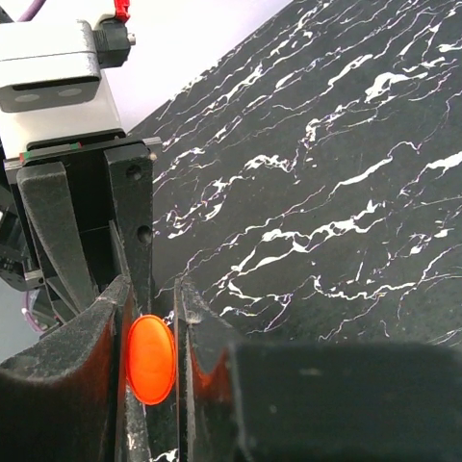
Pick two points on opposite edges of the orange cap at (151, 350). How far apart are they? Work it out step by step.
Real size ≈ 2.6 cm
Endpoints: (151, 315), (151, 404)
Size in pixels = 404 - 315 = 89 px
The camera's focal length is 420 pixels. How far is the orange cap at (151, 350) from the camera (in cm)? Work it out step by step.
Depth = focal length * real size / size in pixels = 420 * 2.6 / 89 = 12.3 cm
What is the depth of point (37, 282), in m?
0.255
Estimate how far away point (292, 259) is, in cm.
38.9
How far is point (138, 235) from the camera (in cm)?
21.4
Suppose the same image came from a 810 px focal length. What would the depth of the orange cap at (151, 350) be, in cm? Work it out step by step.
Depth = focal length * real size / size in pixels = 810 * 2.6 / 89 = 23.7 cm
